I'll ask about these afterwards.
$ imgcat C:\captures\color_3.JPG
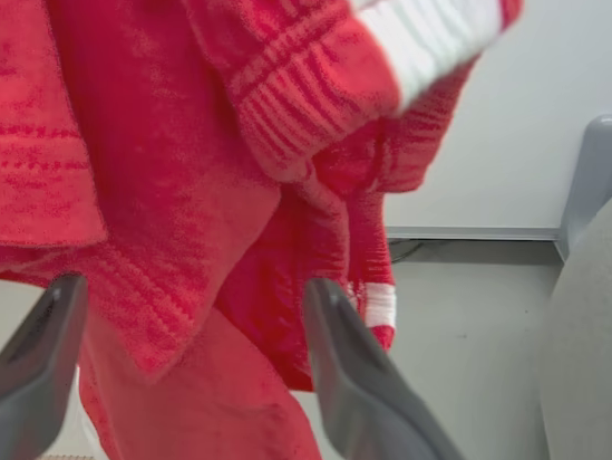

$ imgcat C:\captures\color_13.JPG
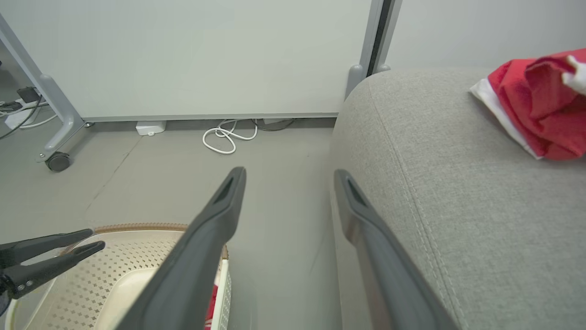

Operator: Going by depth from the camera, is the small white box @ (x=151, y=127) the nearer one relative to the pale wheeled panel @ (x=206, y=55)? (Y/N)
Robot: N.
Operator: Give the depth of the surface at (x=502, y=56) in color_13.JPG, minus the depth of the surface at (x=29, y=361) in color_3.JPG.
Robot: 21.2 in.
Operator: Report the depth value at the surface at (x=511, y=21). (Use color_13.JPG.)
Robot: 21.4 in.
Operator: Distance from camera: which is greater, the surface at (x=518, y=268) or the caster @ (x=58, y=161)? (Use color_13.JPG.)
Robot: The caster @ (x=58, y=161).
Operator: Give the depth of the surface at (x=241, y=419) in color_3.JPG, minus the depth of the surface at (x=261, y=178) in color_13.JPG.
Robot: -19.9 in.
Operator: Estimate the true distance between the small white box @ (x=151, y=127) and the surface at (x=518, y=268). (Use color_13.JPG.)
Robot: 37.4 in.
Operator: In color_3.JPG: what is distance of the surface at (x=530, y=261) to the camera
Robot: 34.1 in.
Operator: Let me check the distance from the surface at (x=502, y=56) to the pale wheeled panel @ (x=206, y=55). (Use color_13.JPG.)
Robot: 33.5 in.
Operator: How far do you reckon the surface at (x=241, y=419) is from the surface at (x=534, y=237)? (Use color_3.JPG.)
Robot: 28.8 in.
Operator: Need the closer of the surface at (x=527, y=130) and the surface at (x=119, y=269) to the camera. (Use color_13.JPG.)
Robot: The surface at (x=527, y=130).
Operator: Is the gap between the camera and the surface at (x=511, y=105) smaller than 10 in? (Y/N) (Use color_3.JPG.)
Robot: N.
